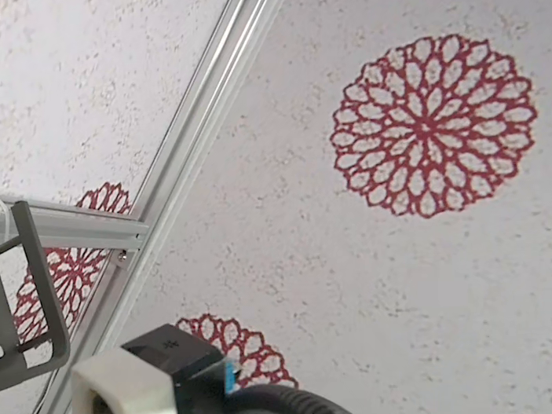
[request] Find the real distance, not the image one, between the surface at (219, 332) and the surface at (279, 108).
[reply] Around 25.1 cm, point to point.
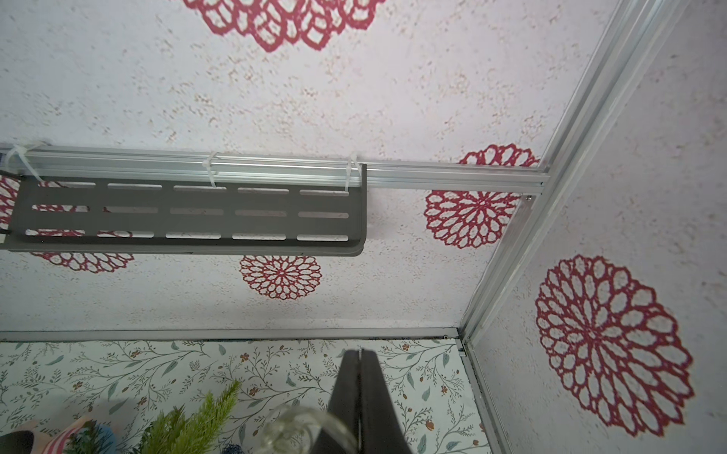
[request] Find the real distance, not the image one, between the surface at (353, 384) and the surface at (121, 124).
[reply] Around 46.9 cm, point to point.
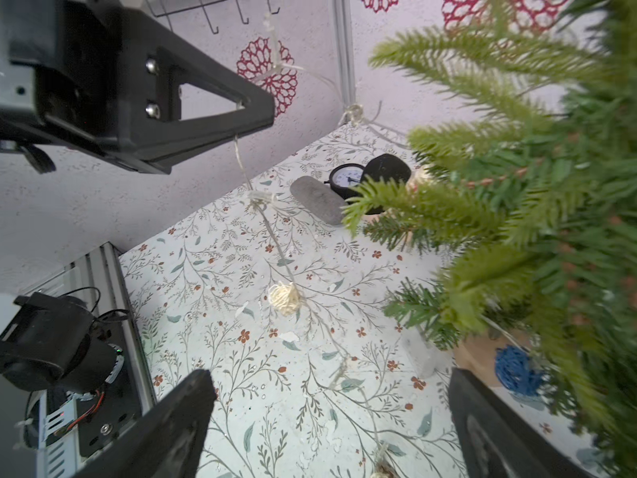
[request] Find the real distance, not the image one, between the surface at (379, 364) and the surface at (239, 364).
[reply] Around 20.0 cm, point to point.
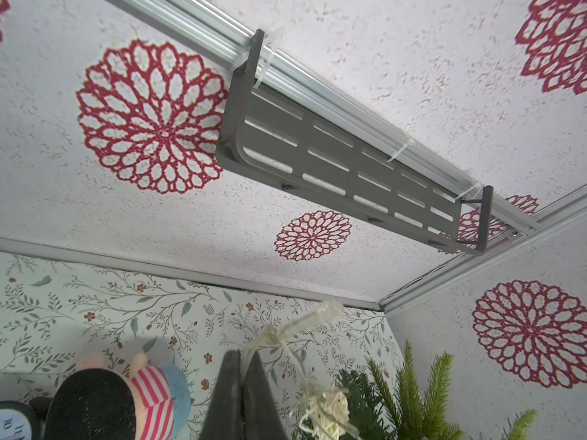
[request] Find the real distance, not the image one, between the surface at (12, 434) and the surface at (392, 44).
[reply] Around 59.1 cm, point to point.
